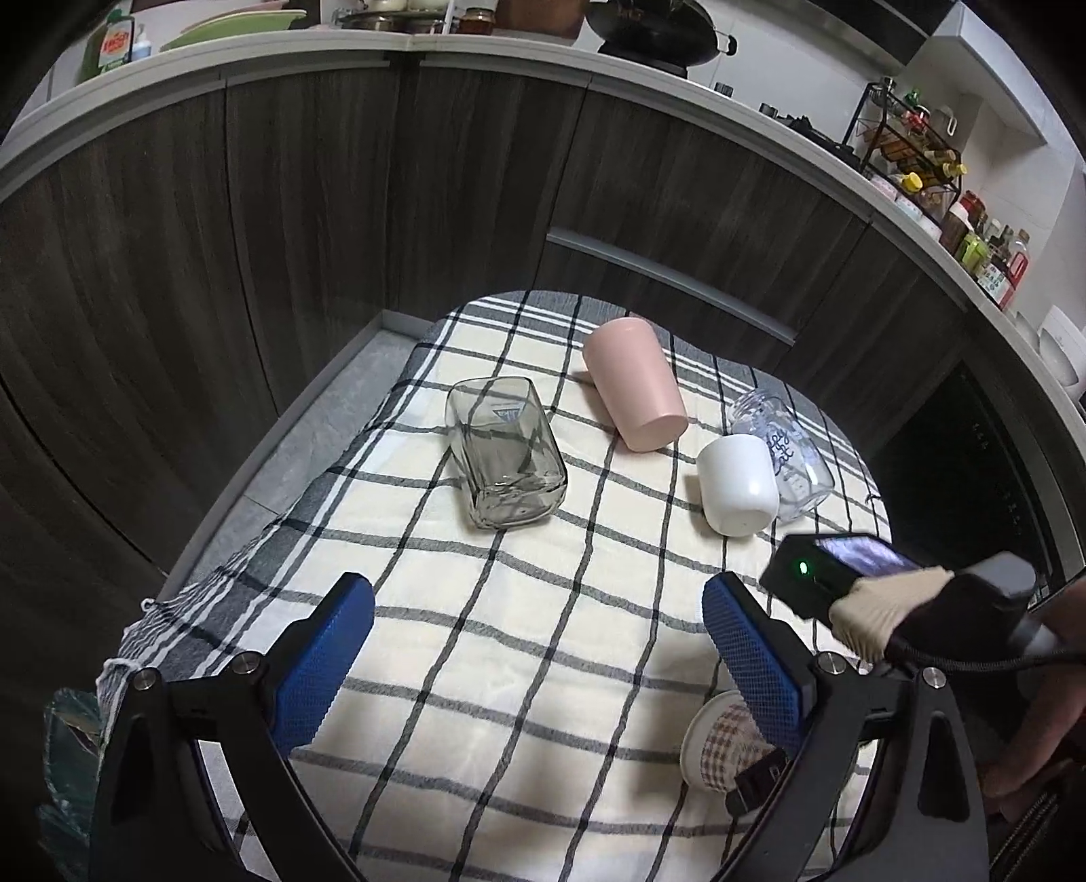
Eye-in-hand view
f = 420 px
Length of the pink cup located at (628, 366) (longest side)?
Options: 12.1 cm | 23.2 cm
12.1 cm

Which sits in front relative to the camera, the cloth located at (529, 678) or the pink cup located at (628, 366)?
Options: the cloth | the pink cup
the cloth

